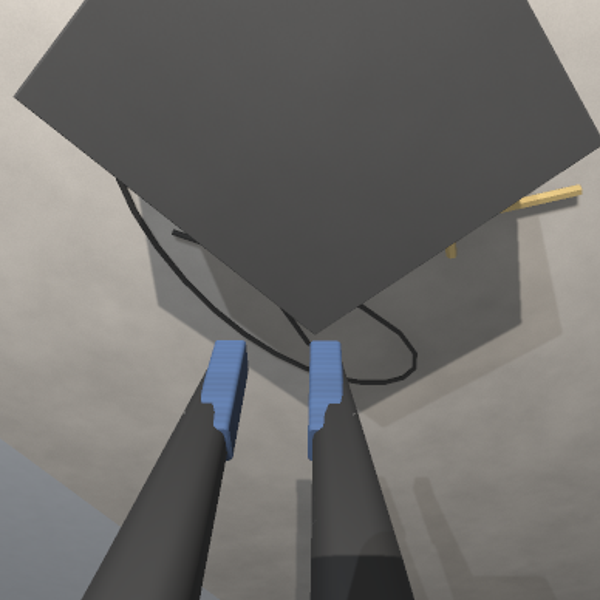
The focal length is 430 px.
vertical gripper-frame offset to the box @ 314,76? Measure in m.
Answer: That's 0.070 meters up, gripper frame.
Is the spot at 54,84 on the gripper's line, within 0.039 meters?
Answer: no
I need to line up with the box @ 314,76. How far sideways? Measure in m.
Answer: 0.011 meters right, approximately.
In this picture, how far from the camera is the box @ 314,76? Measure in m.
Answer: Close to 0.116 meters.
